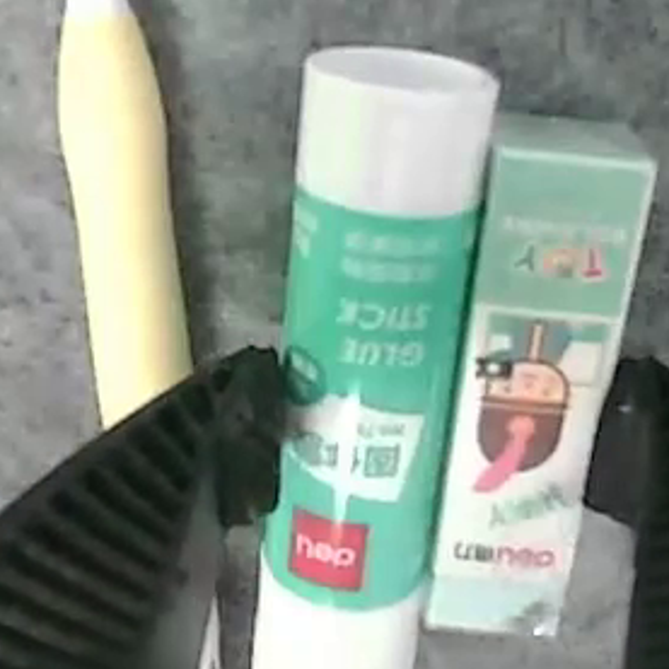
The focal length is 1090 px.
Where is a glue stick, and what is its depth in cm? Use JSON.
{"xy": [394, 119], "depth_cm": 10.8}
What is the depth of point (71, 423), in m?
0.134
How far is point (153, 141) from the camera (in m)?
0.120
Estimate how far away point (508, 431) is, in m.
0.124
